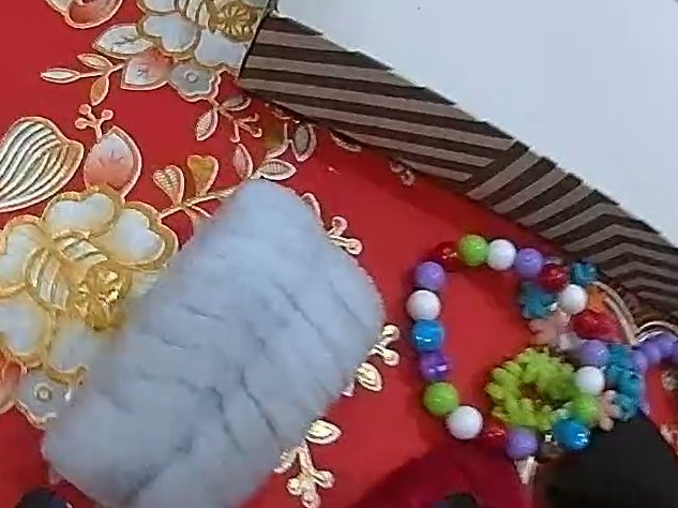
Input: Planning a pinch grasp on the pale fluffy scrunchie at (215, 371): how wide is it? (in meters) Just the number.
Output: 0.047
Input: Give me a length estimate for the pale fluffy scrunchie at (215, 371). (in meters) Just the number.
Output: 0.078
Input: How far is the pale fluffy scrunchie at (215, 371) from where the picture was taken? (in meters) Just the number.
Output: 0.137
